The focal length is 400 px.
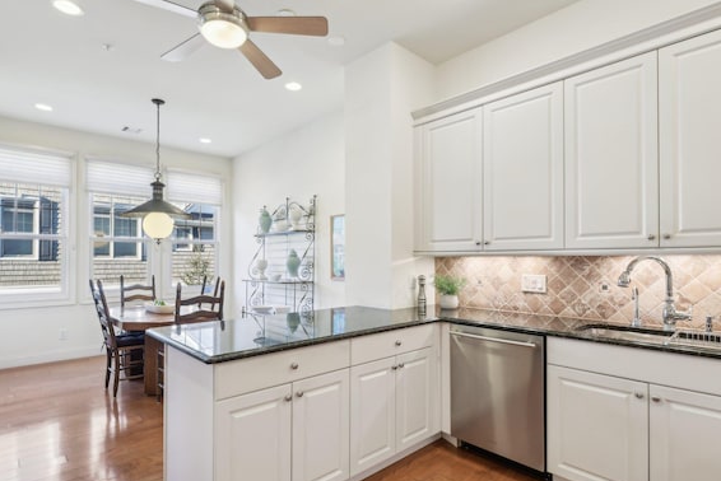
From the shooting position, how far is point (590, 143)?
2399 mm

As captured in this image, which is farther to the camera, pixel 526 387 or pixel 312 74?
pixel 312 74

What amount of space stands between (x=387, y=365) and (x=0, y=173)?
5.15 m

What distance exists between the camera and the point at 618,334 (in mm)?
2440

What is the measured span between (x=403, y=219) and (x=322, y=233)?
1746mm

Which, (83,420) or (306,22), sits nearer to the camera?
(306,22)

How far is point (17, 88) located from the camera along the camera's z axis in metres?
3.89

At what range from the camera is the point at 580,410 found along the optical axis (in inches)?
85.8

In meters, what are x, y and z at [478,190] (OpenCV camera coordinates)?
(0.83, -0.35, 2.90)

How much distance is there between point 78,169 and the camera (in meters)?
5.14

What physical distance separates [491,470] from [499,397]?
47cm

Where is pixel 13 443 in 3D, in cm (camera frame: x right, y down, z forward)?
(-246, 144, 271)

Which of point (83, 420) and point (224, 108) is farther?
point (224, 108)

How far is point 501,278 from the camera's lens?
3092 millimetres

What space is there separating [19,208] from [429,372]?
526cm

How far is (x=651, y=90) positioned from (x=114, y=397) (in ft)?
15.3

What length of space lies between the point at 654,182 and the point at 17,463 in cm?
411

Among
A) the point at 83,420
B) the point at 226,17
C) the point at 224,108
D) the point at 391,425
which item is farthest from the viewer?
the point at 224,108

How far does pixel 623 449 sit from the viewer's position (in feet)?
6.68

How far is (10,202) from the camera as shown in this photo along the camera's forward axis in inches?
186

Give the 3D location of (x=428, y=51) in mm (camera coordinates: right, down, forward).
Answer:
(542, -1520, 3306)

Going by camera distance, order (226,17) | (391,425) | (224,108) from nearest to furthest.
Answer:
1. (226,17)
2. (391,425)
3. (224,108)

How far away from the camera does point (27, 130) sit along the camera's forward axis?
480 centimetres
